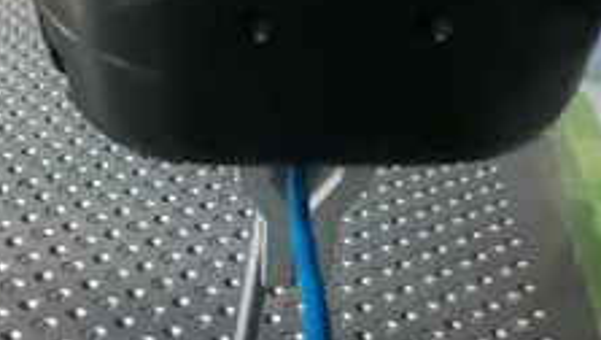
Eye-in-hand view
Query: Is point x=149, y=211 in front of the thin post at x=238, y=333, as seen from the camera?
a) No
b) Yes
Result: a
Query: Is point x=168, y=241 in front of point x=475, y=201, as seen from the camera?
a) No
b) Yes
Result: b
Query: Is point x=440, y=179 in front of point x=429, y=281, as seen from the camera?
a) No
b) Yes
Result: a
